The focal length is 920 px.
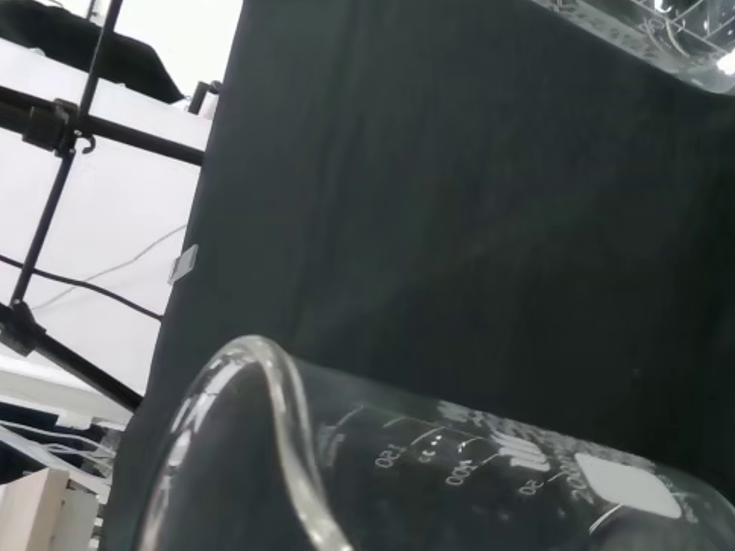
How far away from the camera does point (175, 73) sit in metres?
4.34

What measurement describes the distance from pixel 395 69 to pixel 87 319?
1831mm

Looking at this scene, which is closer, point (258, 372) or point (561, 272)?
point (258, 372)

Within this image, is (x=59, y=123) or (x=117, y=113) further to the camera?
(x=117, y=113)

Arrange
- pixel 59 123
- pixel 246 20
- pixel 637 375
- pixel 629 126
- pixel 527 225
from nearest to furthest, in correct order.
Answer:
1. pixel 637 375
2. pixel 629 126
3. pixel 527 225
4. pixel 246 20
5. pixel 59 123

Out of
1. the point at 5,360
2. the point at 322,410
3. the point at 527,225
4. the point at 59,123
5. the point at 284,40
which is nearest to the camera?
the point at 322,410

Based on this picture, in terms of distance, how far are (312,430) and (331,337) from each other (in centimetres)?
24.4

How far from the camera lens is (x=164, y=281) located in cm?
223.1

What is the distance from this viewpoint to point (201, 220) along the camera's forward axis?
24.52 inches

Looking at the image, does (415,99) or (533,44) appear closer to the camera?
(533,44)

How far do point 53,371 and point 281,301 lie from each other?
225.9 cm

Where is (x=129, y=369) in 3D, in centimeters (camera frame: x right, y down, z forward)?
(-54.3, 21.5, 213.3)

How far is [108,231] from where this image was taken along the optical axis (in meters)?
2.18

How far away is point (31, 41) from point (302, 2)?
141.08 inches

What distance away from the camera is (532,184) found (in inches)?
10.98

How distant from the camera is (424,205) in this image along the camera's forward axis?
1.108 ft

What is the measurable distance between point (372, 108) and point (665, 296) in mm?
223

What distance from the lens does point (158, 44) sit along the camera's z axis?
170.94 inches

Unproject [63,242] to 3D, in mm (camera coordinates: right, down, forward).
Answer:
(-695, -77, 2125)

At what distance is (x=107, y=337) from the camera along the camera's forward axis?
2119 millimetres

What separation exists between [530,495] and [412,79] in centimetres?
26.3

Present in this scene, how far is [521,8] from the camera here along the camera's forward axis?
0.32 metres

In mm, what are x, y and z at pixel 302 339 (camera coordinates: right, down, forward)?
(-28, 28, 399)
